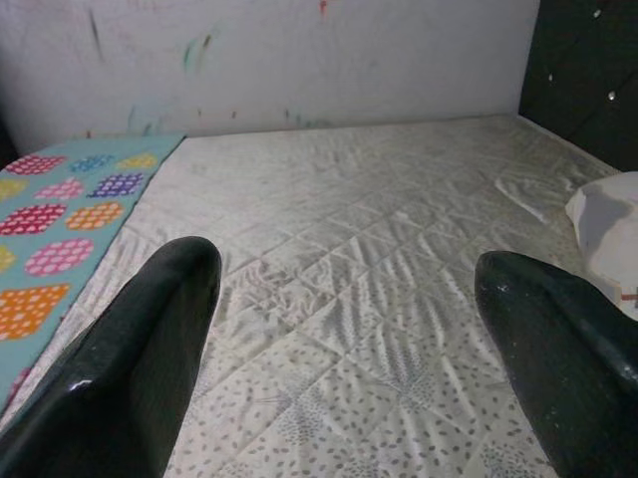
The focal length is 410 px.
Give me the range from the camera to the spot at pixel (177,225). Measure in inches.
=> 35.8
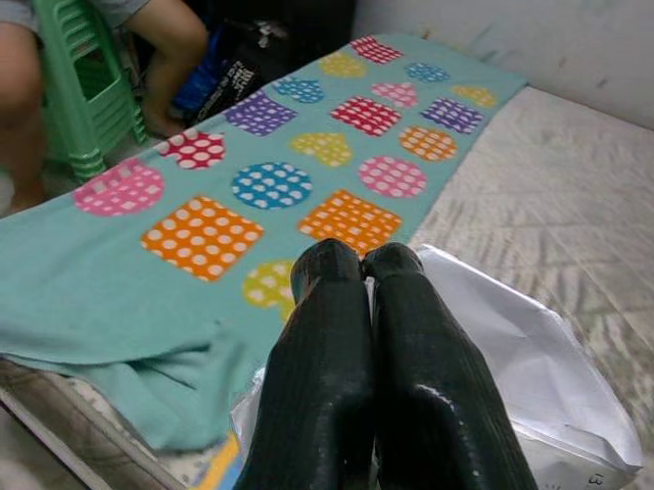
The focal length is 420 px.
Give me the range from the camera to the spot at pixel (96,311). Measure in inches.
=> 19.6
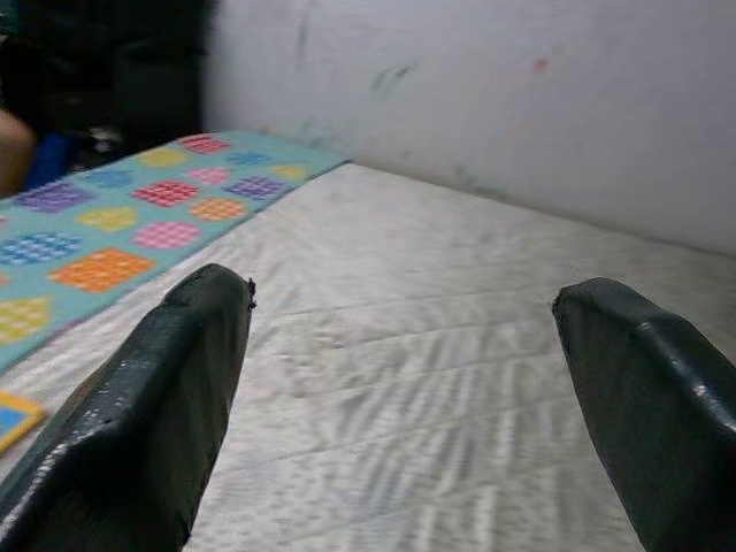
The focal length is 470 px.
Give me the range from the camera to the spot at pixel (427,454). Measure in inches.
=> 23.6
